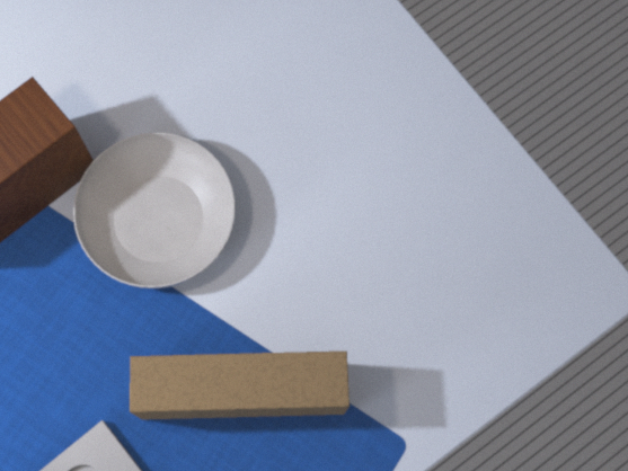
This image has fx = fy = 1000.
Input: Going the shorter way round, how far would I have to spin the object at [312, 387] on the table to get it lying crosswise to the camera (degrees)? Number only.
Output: 2
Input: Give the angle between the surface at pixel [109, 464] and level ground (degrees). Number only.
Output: 0
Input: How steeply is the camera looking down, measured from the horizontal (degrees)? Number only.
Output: 75
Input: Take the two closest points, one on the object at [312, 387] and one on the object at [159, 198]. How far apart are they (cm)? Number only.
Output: 7
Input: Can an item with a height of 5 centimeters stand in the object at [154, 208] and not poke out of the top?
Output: nope
